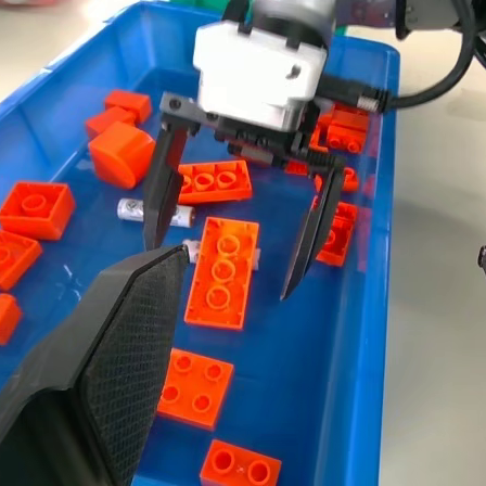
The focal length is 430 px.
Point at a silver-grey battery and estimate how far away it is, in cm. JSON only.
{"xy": [130, 209], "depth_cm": 24.9}
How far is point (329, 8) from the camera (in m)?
0.200
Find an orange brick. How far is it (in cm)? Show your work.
Position in the image: (199, 380)
Edges: (185, 422), (203, 356)
Size in pixels = sqrt((203 - 185)**2 + (422 - 356)**2) = 68 px
Actual size ~ 2.9 cm
Distance from the camera = focal length * actual size / size in pixels = 430 * 2.9 / 68 = 18.3 cm
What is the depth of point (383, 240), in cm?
20.2
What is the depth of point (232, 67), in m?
0.149
